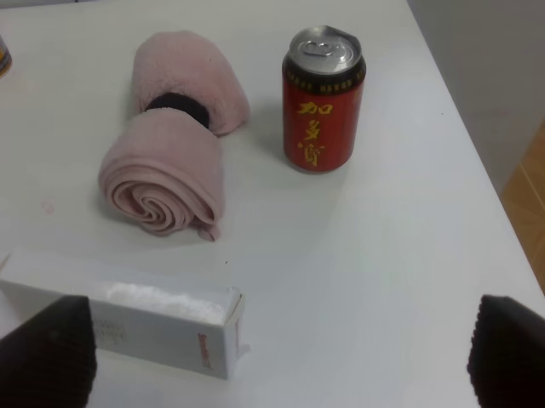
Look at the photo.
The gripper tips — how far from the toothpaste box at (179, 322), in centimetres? Around 19.0 cm.
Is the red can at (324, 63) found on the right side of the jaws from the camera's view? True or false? True.
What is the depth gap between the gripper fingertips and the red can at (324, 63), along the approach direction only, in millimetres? Around 287 mm.
